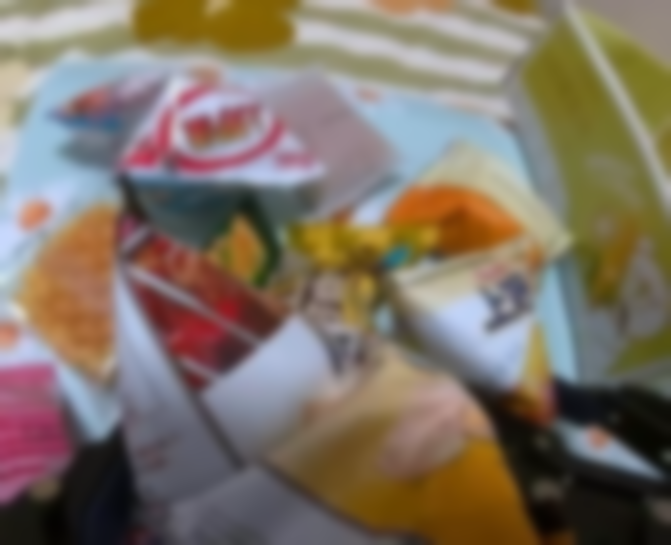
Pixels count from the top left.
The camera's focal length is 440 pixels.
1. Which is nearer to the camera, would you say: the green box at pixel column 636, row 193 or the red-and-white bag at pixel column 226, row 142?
The red-and-white bag
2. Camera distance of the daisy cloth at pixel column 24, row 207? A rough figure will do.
Roughly 21 centimeters
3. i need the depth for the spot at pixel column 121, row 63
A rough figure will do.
Roughly 29 centimeters
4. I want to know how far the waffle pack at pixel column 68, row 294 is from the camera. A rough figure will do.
Roughly 18 centimeters
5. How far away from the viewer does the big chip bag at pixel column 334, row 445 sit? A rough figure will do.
Roughly 8 centimeters
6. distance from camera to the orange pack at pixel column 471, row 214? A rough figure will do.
Roughly 26 centimeters
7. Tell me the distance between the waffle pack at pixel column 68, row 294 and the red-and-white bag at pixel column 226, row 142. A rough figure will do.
Roughly 11 centimeters
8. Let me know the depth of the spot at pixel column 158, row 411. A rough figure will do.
Roughly 8 centimeters
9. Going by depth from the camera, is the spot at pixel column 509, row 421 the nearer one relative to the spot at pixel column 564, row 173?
Yes
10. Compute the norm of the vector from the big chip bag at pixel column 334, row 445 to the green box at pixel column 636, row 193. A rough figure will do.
Roughly 28 centimeters
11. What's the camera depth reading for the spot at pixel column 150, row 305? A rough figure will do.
Roughly 8 centimeters
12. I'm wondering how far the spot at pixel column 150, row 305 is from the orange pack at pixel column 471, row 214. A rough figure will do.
Roughly 21 centimeters
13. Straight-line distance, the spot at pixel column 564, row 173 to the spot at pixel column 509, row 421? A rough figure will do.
Roughly 24 centimeters
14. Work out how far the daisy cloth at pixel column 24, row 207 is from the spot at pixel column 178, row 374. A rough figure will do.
Roughly 21 centimeters
